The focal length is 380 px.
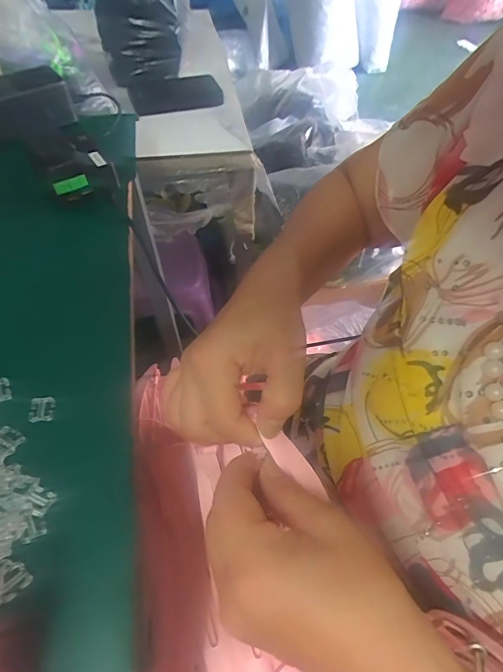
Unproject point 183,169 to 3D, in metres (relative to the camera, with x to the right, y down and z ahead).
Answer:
(-0.109, -0.270, 0.662)

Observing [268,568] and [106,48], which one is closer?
[268,568]

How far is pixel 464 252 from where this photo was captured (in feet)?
0.703

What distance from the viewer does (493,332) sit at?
7.67 inches

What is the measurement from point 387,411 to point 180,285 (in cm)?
81.3

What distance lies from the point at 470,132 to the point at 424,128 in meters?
0.062

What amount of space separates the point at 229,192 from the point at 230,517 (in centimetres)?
62.7

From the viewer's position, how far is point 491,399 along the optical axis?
0.196m

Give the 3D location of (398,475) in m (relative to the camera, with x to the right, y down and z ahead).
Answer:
(0.104, 0.099, 0.257)

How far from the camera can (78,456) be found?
0.975 ft

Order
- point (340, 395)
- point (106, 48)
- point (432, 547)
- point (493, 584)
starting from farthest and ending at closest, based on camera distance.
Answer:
point (106, 48)
point (340, 395)
point (432, 547)
point (493, 584)

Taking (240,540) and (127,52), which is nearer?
(240,540)

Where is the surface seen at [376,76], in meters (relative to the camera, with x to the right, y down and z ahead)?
(0.717, -1.456, 2.249)

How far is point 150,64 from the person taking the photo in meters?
0.733

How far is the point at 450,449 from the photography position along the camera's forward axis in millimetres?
223

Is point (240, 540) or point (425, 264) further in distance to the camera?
point (425, 264)

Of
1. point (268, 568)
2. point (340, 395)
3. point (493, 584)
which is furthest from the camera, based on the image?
point (340, 395)

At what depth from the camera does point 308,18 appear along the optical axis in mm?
2013

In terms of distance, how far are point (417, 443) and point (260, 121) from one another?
46.36 inches

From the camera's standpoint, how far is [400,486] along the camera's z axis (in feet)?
0.836

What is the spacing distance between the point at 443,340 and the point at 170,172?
0.565 m

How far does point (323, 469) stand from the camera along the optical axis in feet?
1.081

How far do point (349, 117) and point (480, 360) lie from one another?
1614 mm
